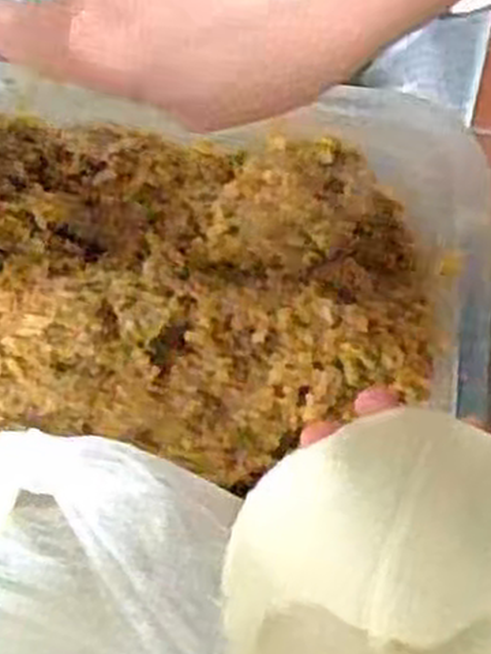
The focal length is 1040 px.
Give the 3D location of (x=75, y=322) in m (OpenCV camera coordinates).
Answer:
(-0.070, -0.002, 0.426)

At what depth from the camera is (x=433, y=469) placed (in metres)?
0.35

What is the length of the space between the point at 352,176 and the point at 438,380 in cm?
9.1

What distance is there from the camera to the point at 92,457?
1.162ft

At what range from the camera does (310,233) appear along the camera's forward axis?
16.56 inches

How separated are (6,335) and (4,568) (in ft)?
0.33

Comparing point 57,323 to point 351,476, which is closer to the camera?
point 351,476

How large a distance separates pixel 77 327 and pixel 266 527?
13.0 cm

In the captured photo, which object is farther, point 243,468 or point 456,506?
point 243,468

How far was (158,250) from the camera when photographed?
0.44 metres

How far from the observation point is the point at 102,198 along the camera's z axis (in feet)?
1.46

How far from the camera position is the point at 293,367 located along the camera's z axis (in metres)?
0.43

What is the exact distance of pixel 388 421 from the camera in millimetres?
341

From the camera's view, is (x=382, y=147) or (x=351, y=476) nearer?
(x=351, y=476)

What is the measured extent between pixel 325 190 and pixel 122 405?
12.2cm

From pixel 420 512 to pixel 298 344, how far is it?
0.10 meters

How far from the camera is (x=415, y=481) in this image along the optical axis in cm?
34.6

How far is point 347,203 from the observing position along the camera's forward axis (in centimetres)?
42.7

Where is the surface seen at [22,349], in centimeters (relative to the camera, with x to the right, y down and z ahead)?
(-9.1, 0.9, 42.4)

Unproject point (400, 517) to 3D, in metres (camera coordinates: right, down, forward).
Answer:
(0.051, 0.063, 0.346)
